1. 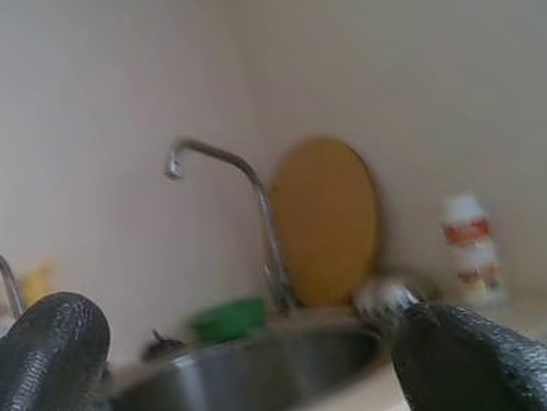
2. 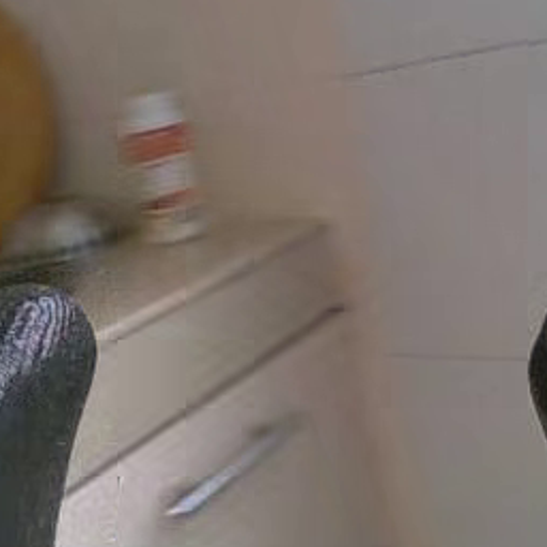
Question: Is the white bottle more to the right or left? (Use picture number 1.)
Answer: right

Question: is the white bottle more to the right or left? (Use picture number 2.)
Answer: left

